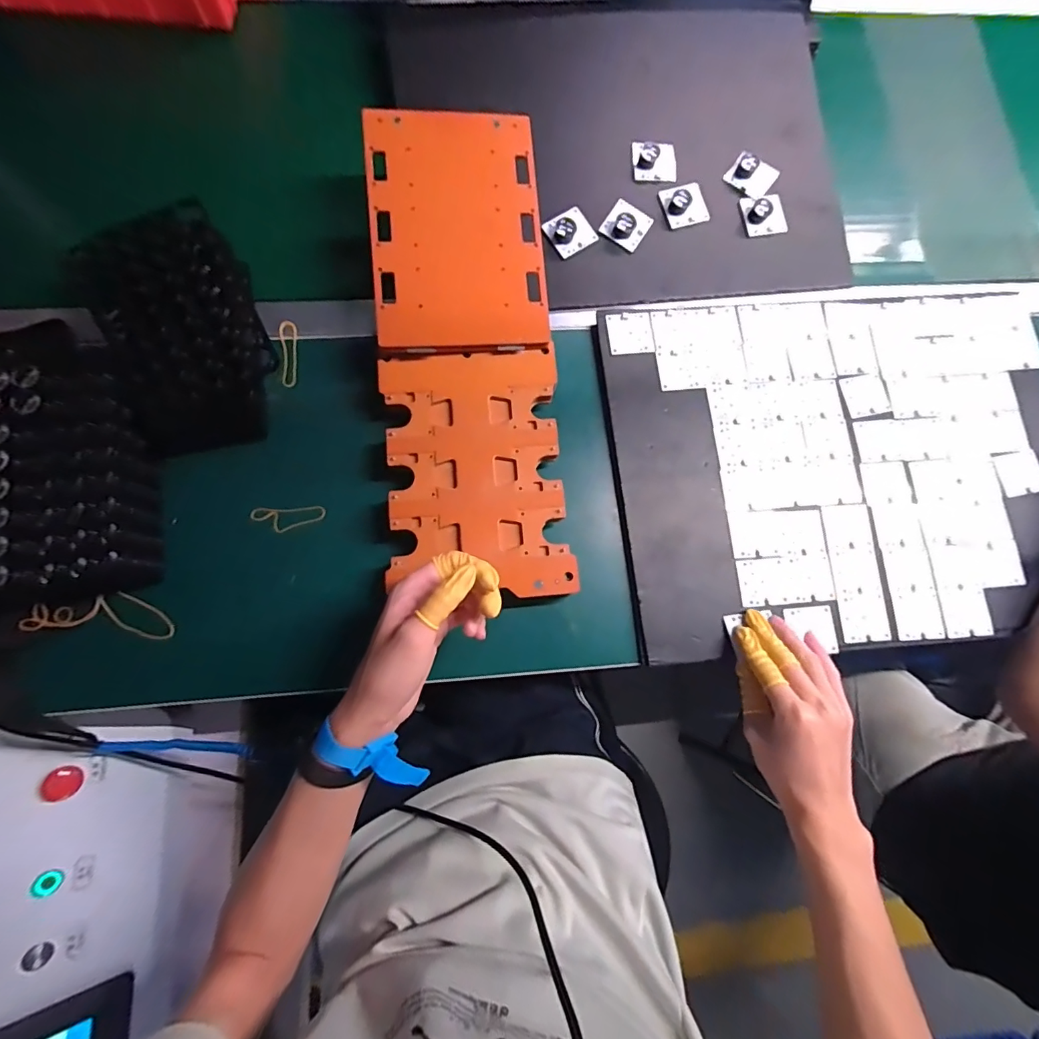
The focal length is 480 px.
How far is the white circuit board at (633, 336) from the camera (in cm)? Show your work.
Edges: (607, 333), (653, 333)
Real size ≈ 4.9 cm
Apparent size = 653 − 607 = 46 px
Depth = focal length × real size / apparent size = 480 × 4.9 / 46 = 51.1 cm
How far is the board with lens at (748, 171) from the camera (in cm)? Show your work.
Edges: (732, 165), (769, 189)
Real size ≈ 5.0 cm
Apparent size = √((769 − 732)² + (189 − 165)²) = 44 px
Depth = focal length × real size / apparent size = 480 × 5.0 / 44 = 54.5 cm
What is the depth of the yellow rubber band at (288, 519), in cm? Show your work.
Edges: (249, 518), (326, 516)
Real size ≈ 7.5 cm
Apparent size = √((326 − 249)² + (518 − 516)²) = 77 px
Depth = focal length × real size / apparent size = 480 × 7.5 / 77 = 46.8 cm
